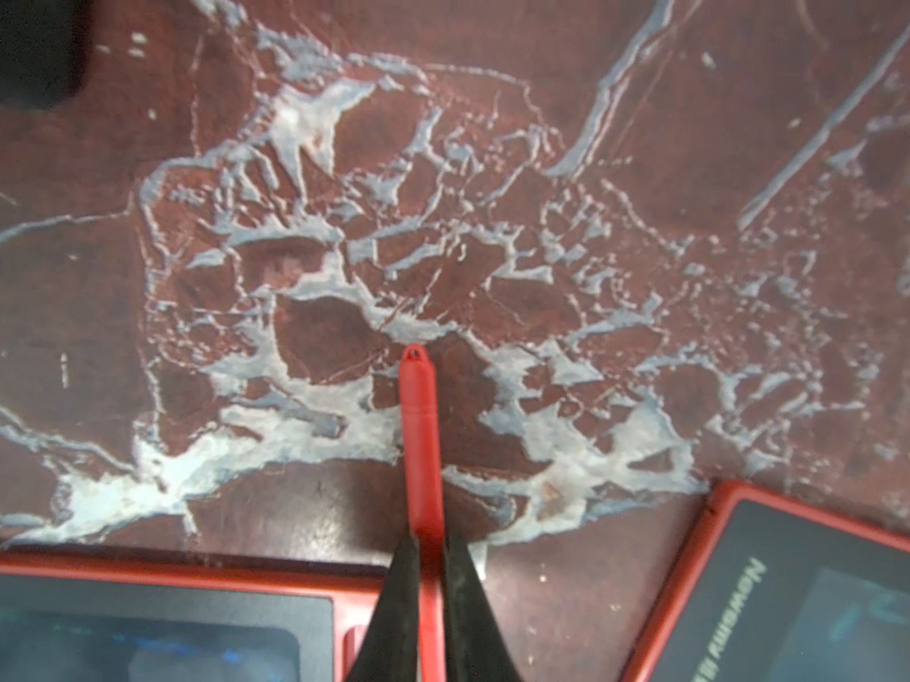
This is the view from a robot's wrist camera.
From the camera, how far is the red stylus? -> 3.5 inches
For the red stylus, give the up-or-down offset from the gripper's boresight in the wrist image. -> up by 1.6 inches
